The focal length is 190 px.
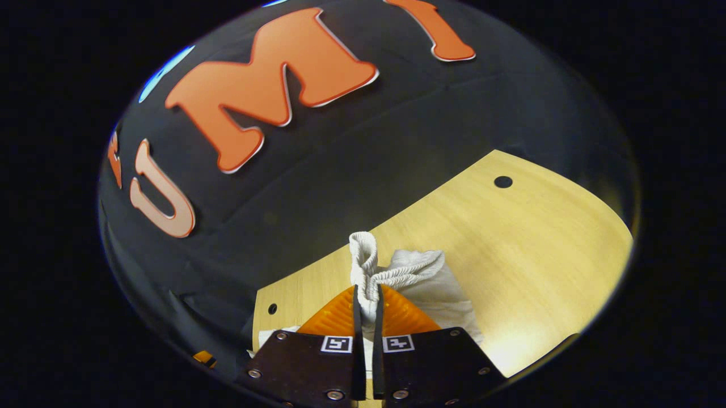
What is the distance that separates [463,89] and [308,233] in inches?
24.36

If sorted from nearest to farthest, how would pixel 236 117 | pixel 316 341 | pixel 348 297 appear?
pixel 316 341 < pixel 348 297 < pixel 236 117

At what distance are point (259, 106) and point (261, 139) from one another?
7.1 centimetres

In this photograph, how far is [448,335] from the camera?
61 millimetres

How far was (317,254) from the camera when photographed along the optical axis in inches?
21.43

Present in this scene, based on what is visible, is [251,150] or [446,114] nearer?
[251,150]

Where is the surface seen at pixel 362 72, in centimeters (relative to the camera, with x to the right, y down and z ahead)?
(-0.4, -27.9, 24.0)

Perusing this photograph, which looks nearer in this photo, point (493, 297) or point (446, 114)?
point (493, 297)

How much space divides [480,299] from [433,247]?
179 millimetres

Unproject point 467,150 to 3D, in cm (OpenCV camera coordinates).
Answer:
(32.8, -21.0, 48.3)

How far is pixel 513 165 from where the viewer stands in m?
0.43

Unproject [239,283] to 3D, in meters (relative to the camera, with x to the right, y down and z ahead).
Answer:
(-0.465, 0.316, 0.508)

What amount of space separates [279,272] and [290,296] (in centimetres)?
10.6

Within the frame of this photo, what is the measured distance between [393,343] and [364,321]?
4.3 centimetres

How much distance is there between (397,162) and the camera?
425 mm

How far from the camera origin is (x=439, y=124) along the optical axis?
1.263ft

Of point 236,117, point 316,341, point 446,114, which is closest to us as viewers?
point 316,341

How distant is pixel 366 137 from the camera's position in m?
0.35

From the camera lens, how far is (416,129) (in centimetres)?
37.5

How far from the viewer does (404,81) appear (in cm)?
28.1

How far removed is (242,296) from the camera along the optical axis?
0.53m

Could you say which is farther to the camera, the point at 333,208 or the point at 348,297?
the point at 333,208

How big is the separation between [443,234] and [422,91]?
382 millimetres
